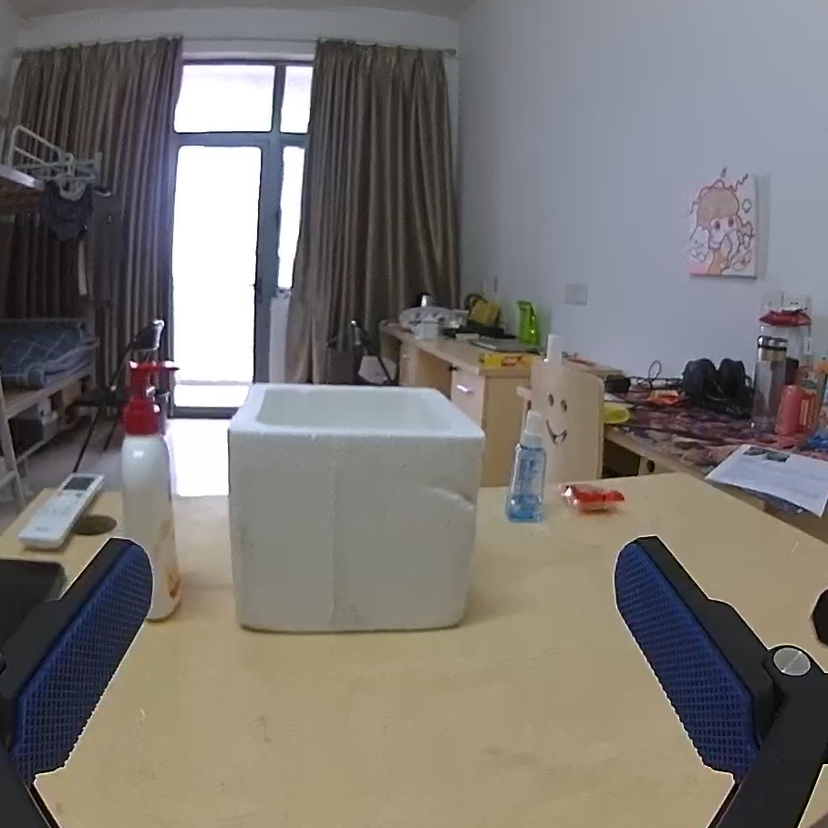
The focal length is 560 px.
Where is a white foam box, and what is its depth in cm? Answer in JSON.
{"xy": [354, 505], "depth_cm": 38.0}
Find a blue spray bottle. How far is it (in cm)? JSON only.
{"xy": [524, 473], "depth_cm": 62.4}
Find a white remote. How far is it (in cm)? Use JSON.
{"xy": [64, 509], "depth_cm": 52.7}
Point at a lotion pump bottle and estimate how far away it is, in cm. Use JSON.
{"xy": [149, 498], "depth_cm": 37.7}
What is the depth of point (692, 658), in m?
0.074
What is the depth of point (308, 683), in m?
0.339
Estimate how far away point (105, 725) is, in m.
0.266
